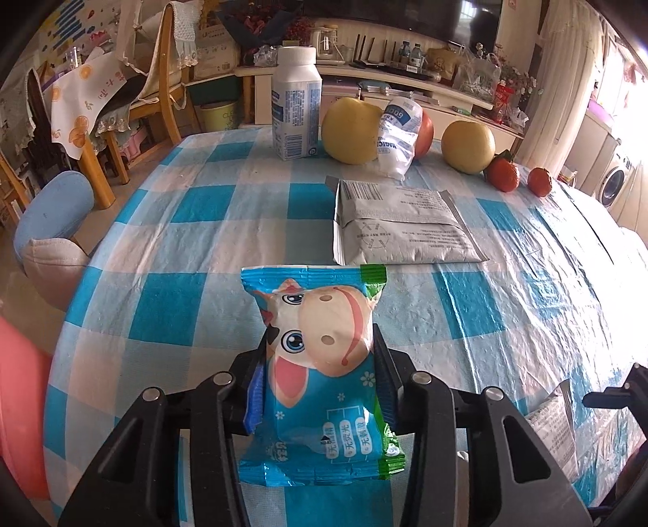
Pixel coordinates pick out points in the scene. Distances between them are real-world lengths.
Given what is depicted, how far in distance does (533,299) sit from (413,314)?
13.5 cm

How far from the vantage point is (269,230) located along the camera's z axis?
19.6 centimetres

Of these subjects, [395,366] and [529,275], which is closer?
[395,366]

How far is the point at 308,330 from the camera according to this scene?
0.099 meters

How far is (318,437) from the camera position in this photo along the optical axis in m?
0.084

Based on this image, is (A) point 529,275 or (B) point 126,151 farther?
(B) point 126,151

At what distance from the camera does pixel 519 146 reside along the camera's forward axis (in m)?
1.186

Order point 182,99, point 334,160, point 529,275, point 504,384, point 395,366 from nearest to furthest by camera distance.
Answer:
1. point 395,366
2. point 504,384
3. point 529,275
4. point 334,160
5. point 182,99

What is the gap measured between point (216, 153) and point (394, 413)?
0.332 m

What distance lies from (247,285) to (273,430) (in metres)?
0.068

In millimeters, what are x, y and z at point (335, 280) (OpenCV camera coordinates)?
(5, 6, 125)

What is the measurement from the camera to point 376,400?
0.095 metres

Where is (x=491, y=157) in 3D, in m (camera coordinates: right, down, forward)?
(0.227, -0.152, 0.262)

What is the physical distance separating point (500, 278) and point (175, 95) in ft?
4.836

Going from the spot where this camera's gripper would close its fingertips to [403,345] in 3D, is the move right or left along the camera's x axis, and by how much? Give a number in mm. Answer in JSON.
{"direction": "right", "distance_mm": 48}

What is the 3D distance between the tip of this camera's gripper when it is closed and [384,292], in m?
0.058

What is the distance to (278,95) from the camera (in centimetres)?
20.9

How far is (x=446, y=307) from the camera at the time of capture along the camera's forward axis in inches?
6.41

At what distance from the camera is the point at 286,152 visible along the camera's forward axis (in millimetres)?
262

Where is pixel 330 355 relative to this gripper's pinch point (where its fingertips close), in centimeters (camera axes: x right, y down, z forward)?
(0.2, 0.1, -3.3)

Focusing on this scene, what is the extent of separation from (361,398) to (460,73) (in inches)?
65.33

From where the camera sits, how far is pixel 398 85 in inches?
41.63

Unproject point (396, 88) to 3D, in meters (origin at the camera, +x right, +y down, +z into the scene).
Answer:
(0.391, -0.985, 1.074)

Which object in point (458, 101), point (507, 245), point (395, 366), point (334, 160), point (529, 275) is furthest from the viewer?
point (458, 101)

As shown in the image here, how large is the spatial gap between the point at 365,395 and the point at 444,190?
0.778ft

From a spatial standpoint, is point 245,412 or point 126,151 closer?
point 245,412

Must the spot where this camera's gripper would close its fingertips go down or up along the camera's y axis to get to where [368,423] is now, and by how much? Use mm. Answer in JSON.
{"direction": "down", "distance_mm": 30}
